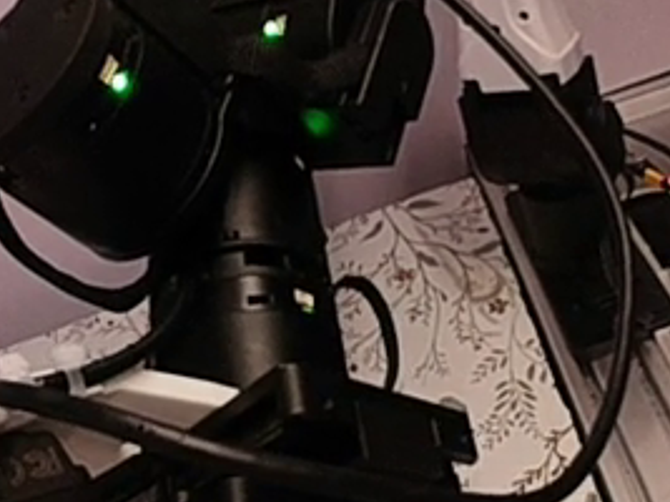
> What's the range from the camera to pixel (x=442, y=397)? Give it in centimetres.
It's roughly 51.2 centimetres from the lens.
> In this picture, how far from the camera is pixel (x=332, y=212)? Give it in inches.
That's 29.6 inches.
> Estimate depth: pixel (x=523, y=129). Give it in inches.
About 18.5 inches.
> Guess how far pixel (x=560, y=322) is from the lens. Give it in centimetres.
Roughly 52.6 centimetres from the viewpoint.
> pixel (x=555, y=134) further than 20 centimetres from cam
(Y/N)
Y
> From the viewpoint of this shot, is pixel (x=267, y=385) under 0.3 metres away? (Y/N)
Y
